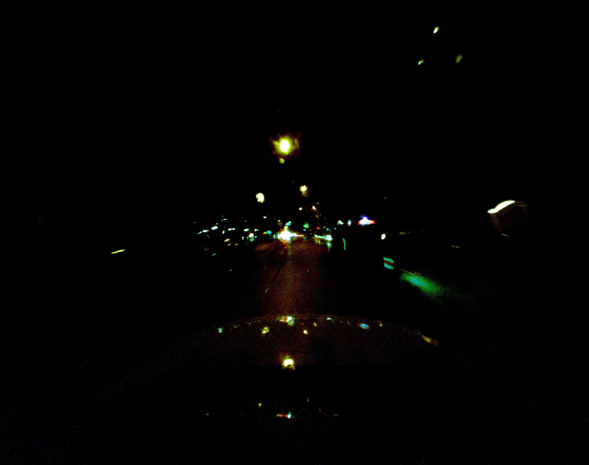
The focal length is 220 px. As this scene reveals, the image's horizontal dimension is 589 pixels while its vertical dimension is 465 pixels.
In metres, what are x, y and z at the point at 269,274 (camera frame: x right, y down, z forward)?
(-1.05, 1.55, 7.97)

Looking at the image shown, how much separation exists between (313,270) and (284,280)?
6.03ft

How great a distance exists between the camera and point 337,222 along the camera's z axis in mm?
42211

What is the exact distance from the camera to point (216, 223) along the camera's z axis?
60305 millimetres

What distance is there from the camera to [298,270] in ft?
29.0

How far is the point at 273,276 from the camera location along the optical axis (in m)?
7.43

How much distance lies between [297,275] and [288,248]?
41.7 feet

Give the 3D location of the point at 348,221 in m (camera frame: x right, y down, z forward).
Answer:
(9.19, -1.69, 40.20)

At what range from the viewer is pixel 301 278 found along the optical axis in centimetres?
724

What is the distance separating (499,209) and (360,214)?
1958cm

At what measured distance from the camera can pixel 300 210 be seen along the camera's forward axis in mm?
54808

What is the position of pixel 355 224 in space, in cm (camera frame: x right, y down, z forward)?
(849, -103, 3314)

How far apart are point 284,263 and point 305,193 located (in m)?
31.4

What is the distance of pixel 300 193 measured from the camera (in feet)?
153

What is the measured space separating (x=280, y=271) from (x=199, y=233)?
88.9 ft

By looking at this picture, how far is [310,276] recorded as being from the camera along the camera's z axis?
7.39 meters

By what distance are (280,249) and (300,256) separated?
599cm

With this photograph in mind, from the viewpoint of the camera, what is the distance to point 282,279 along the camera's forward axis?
23.8 feet
